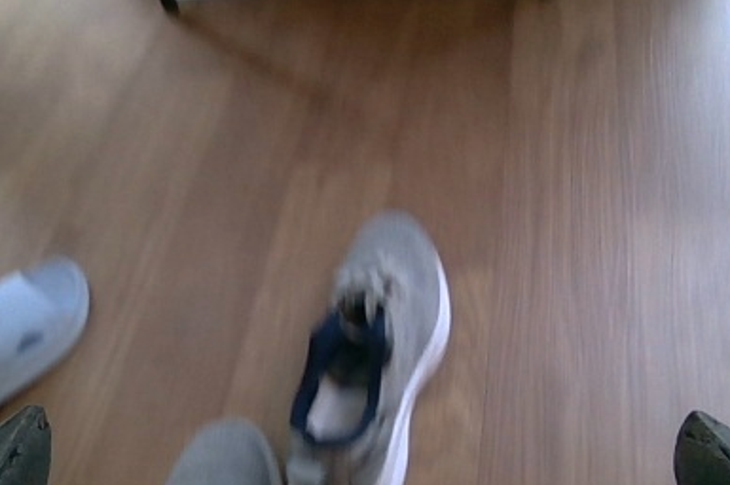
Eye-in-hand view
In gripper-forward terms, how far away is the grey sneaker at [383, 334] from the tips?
I'd say 0.368 m.
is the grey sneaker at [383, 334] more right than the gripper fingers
yes
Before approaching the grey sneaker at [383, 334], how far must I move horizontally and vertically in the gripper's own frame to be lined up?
The gripper should go 0.049 m right and 0.246 m down.
